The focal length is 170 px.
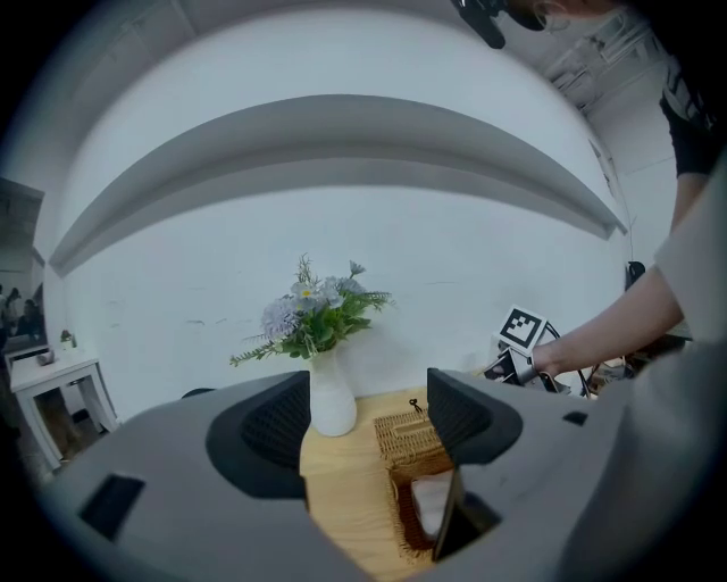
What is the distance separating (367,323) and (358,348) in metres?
0.124

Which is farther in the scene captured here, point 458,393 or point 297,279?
point 297,279

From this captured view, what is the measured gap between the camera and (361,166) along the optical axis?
42.4 cm

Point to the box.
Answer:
(407, 480)

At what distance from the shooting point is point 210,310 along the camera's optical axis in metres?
0.380

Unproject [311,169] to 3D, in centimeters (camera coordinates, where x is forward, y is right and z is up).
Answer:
(40.9, -15.0, 33.2)

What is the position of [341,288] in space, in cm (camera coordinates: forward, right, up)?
(24.9, -3.6, 0.2)

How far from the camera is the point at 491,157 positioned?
435 mm

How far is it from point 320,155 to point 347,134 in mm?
94

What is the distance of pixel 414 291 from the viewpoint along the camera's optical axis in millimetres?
445

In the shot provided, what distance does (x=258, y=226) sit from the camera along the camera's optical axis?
0.396 metres

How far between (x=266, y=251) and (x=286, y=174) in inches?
8.94

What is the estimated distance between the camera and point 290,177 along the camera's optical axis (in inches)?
15.87

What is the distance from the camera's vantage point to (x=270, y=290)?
0.402m

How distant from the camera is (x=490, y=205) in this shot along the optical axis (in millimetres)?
477

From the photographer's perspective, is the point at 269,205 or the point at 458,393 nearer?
the point at 458,393

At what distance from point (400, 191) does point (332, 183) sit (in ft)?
0.621

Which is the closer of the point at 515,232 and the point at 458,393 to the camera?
the point at 458,393
